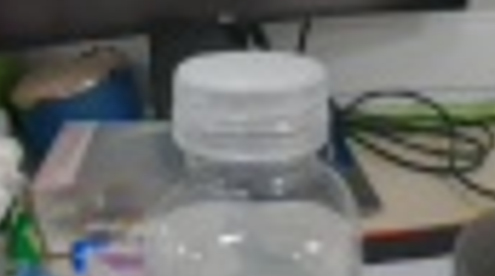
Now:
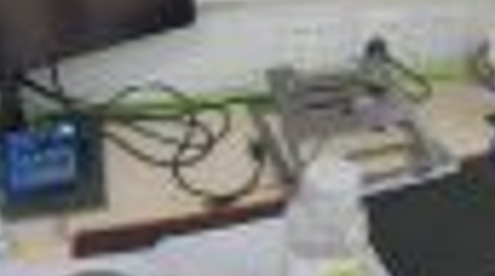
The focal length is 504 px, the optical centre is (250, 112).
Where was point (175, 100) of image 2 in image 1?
[431, 111]
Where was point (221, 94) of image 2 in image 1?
[477, 110]
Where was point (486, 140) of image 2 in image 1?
out of view
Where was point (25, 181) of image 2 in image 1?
hidden
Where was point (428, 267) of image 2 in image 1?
out of view
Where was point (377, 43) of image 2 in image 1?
out of view
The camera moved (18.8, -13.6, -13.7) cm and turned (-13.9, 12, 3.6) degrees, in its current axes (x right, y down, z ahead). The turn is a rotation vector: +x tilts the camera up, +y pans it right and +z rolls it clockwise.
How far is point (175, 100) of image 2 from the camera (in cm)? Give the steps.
Match in image 1: (431, 111)
Lens distortion: too large to triangulate
Estimated depth ~ 73.4 cm
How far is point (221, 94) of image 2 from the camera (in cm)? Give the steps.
Match in image 1: (477, 110)
Lens distortion: too large to triangulate
Estimated depth ~ 75.2 cm
